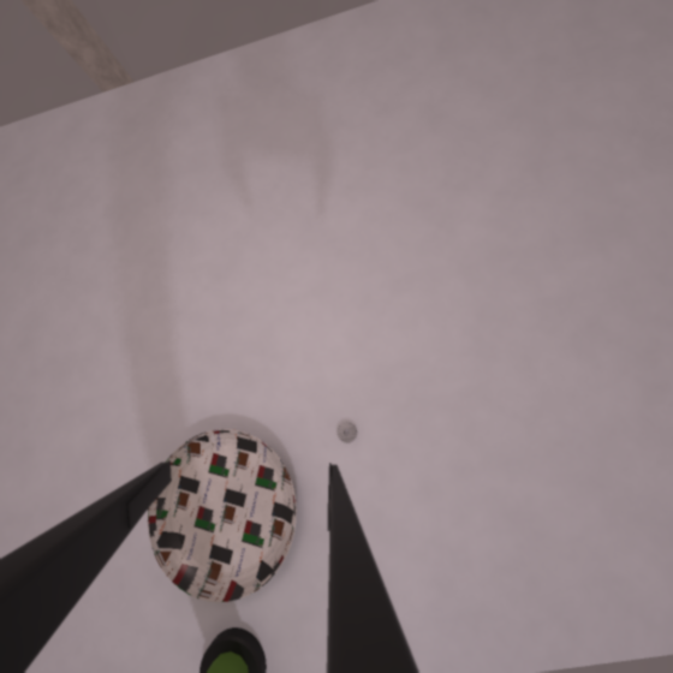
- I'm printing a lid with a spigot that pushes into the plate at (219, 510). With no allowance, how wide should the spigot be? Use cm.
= 23
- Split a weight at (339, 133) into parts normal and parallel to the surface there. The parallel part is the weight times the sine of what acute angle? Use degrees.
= 0
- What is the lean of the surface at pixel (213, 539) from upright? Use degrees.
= 90
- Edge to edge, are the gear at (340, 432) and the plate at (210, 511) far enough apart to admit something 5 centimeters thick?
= yes
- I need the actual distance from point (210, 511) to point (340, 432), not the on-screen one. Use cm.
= 24
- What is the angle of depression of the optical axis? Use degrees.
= 76
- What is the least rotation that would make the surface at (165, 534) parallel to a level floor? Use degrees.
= 35
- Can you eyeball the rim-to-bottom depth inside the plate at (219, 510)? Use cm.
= 2
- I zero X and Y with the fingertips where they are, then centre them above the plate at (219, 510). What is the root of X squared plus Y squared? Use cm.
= 20
